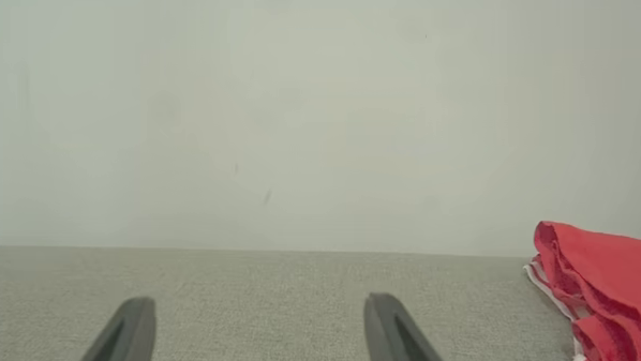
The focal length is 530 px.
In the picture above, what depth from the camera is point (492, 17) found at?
0.537m

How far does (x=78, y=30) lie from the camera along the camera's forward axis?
22.63 inches

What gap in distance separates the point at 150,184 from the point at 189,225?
0.064 metres

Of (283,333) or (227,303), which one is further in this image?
(227,303)

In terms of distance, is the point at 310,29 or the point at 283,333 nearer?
the point at 283,333

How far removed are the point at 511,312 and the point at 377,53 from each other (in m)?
0.306

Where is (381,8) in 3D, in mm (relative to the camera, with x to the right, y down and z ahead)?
(56, -158, 544)

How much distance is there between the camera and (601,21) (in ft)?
1.734

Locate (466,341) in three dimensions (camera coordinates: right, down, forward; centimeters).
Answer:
(8.8, 9.5, 30.3)

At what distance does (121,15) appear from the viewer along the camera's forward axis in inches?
22.32

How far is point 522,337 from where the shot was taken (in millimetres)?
307

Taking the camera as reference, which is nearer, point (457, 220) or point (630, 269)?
point (630, 269)

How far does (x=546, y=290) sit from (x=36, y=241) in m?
0.587

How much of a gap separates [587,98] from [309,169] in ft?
0.915

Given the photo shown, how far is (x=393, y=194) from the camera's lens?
58.6 cm

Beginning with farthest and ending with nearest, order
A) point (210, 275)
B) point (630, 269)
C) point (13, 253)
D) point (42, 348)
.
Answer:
1. point (13, 253)
2. point (210, 275)
3. point (630, 269)
4. point (42, 348)

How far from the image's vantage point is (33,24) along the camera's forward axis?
57.7 cm

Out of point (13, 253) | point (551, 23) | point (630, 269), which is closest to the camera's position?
point (630, 269)

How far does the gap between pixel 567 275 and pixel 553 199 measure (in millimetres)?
252

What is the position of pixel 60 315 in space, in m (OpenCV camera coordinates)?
(-0.175, 0.088, 0.329)

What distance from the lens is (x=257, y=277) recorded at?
15.24 inches

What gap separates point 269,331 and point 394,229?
1.014ft

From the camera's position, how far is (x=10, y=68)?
591mm
